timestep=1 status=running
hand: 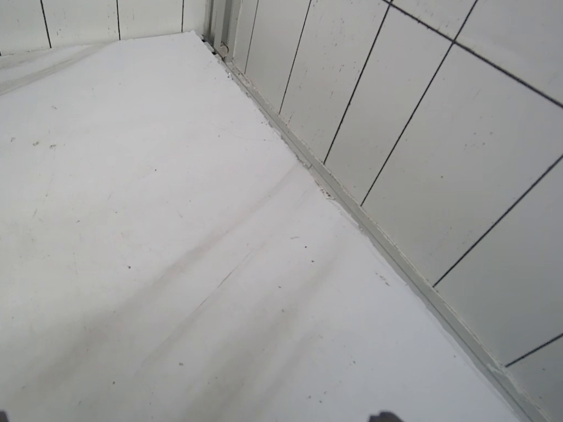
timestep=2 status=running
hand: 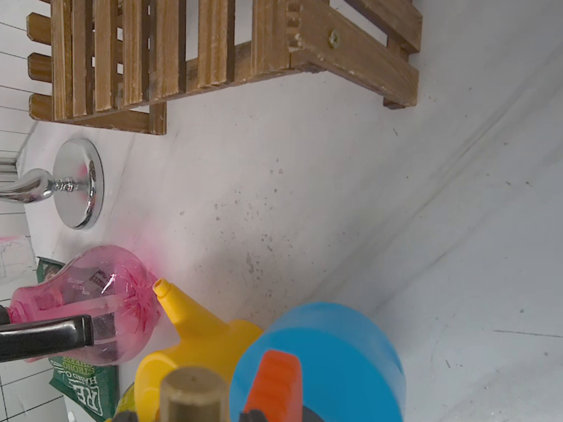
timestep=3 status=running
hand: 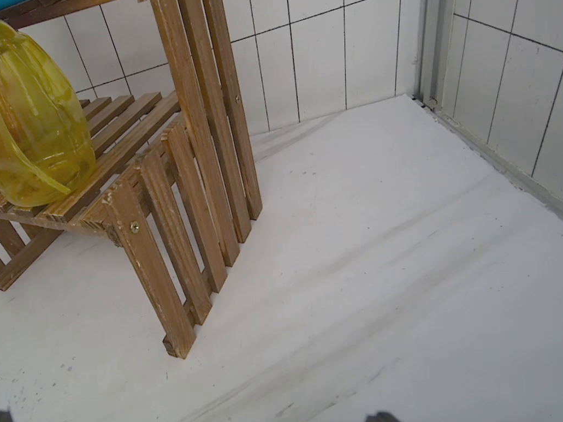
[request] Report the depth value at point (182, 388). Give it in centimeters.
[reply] 29.7
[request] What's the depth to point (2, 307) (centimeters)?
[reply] 38.7
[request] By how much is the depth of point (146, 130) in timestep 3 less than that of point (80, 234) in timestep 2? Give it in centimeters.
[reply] 26.7
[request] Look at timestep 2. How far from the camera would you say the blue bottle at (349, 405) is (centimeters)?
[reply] 19.5
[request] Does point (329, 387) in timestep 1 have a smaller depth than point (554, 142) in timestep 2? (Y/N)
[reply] Y
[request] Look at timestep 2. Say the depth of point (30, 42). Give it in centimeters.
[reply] 55.0
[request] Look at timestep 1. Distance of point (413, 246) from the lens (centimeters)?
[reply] 32.9
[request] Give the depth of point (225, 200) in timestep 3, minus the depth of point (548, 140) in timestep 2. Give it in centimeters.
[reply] 8.9
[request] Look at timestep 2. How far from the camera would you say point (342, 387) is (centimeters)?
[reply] 19.6
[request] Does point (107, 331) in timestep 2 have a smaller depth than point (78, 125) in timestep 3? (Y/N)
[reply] N
